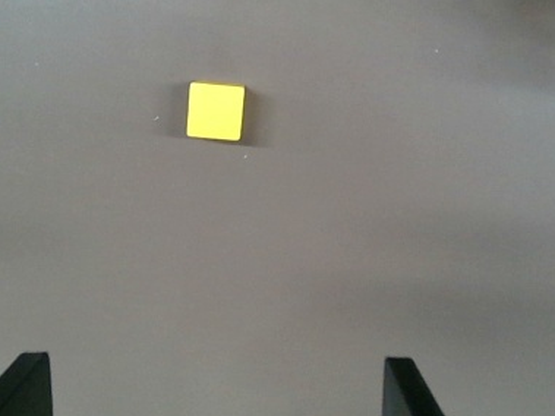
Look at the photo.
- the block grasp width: 0.05 m.
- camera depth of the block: 0.52 m.
